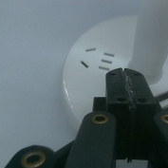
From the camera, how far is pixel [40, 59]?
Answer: That's 7.5 inches.
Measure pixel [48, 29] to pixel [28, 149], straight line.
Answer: Best guess: 6.4 inches.
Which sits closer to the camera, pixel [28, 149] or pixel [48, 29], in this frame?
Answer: Pixel [28, 149], it seems.
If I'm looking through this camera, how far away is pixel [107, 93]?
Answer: Approximately 3.3 inches.
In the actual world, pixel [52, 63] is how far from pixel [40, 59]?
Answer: ~0.5 inches
